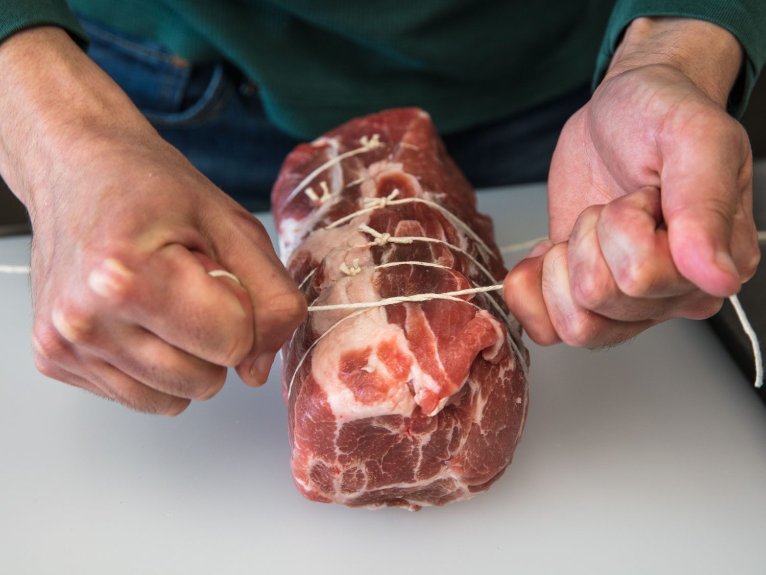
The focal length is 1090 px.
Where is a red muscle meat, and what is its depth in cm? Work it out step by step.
Pixel: (395, 353)
Edge pixels: (367, 117), (419, 507)
Span in the image = √((419 - 367)² + (507 - 117)²) = 393 px
Physical span ≈ 16.2 cm
Depth = focal length · physical span / span in the image = 1090 · 16.2 / 393 = 44.9 cm
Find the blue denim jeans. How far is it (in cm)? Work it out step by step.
Pixel: (260, 145)
Edge pixels: (88, 53), (548, 160)
Span in the image = √((548 - 88)² + (160 - 53)²) = 472 px
Physical span ≈ 28.2 cm
Depth = focal length · physical span / span in the image = 1090 · 28.2 / 472 = 65.1 cm
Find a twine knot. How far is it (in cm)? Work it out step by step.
Pixel: (383, 237)
Edge pixels: (359, 230), (410, 243)
Span in the image = √((410 - 359)² + (243 - 230)²) = 53 px
Physical span ≈ 2.3 cm
Depth = focal length · physical span / span in the image = 1090 · 2.3 / 53 = 47.3 cm
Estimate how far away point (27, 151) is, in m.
0.44
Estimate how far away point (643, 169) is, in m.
0.43
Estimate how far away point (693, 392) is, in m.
0.53
